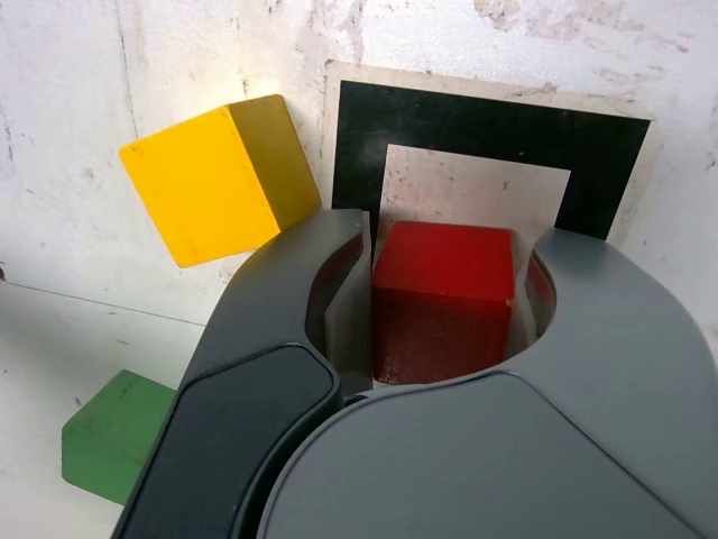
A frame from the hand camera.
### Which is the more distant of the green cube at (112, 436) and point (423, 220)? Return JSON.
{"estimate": "green cube at (112, 436)"}

